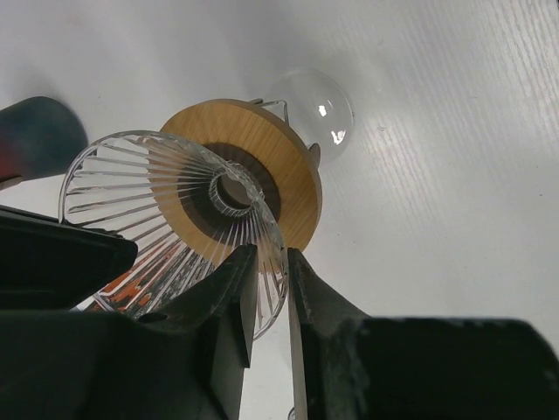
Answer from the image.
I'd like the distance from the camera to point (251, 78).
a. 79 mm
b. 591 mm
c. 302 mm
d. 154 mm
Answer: c
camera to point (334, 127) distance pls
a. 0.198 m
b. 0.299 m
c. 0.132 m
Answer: b
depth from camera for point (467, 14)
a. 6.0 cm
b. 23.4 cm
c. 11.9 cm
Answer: b
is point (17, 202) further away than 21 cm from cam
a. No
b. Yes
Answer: b
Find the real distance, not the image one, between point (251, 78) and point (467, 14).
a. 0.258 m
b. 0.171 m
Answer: b
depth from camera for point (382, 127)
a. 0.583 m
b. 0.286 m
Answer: b
